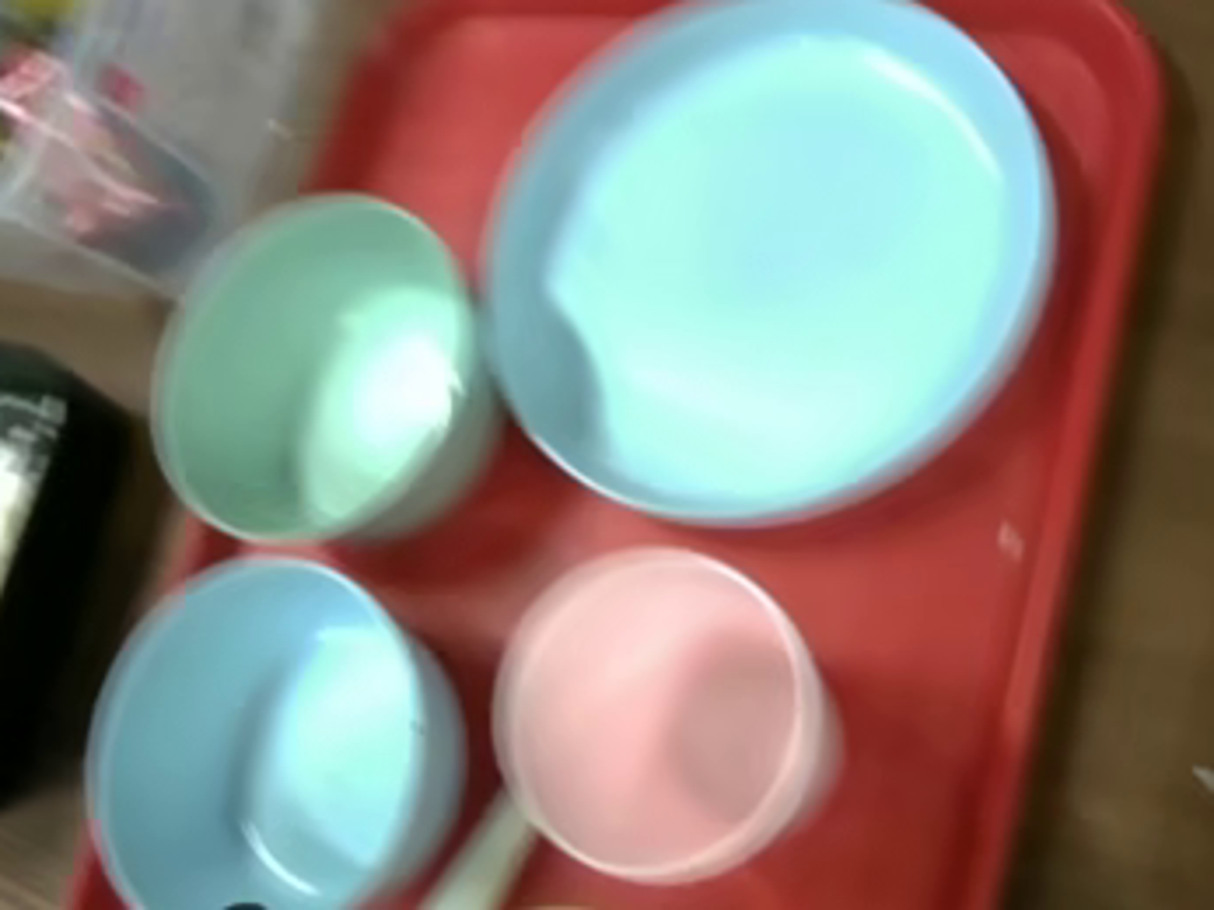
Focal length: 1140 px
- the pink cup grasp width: 3.0 inches
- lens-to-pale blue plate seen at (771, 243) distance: 14.9 inches
